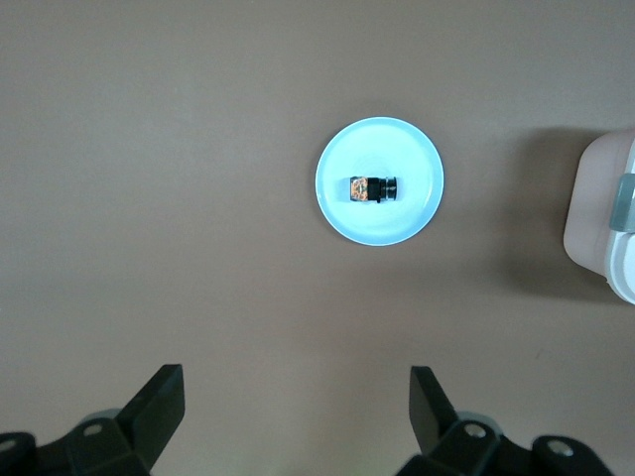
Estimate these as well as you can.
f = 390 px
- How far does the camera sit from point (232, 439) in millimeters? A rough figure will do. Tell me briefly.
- 659 mm.
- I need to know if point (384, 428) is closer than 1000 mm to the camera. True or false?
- True.
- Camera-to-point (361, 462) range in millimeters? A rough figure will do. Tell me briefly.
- Maybe 662 mm.
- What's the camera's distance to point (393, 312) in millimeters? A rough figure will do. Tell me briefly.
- I'd estimate 613 mm.
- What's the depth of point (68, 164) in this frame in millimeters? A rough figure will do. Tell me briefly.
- I'd estimate 582 mm.
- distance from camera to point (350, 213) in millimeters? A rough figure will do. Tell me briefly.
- I'd estimate 581 mm.
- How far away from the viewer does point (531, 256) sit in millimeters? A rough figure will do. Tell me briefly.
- I'd say 593 mm.
